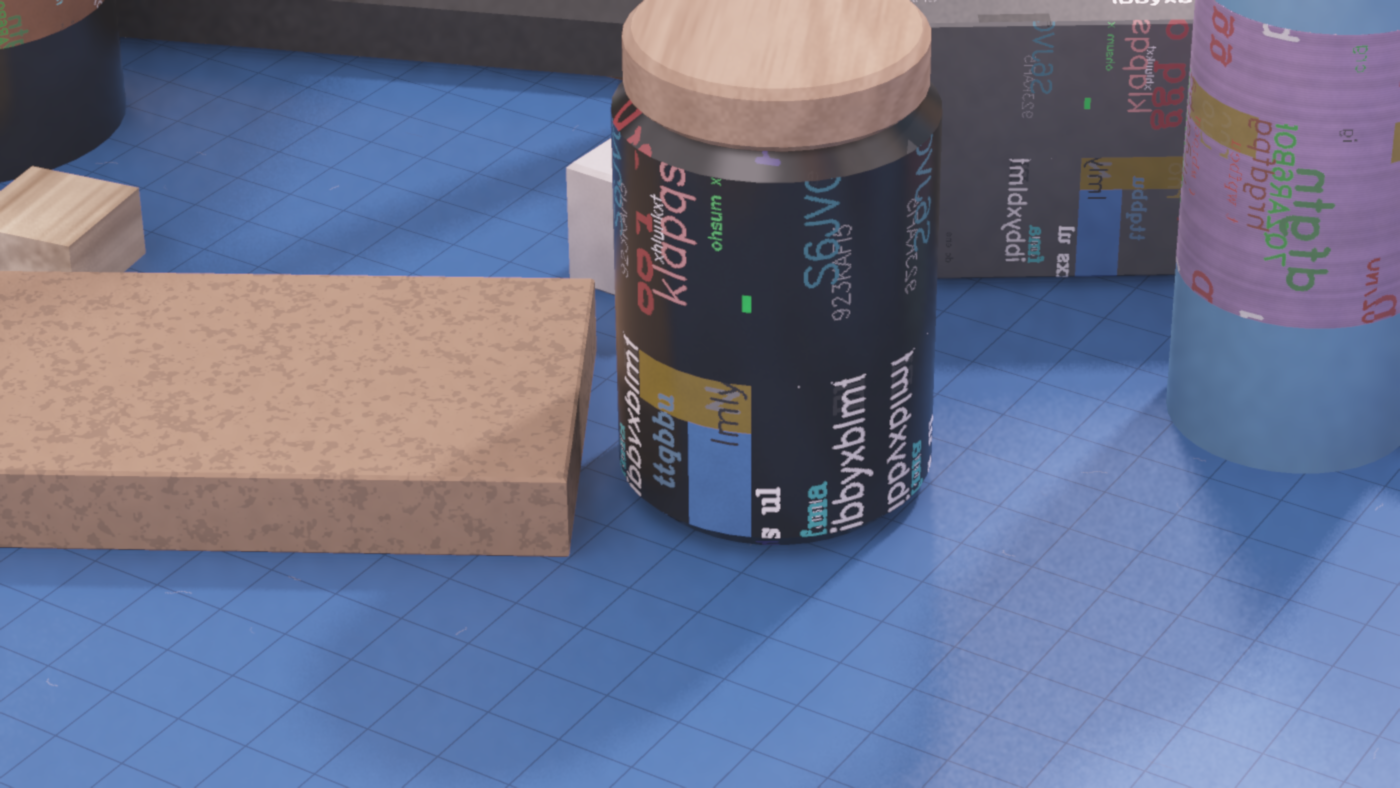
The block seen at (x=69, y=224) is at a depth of 88.4 cm.
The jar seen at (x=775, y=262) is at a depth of 74.3 cm.
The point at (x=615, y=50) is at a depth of 99.0 cm.
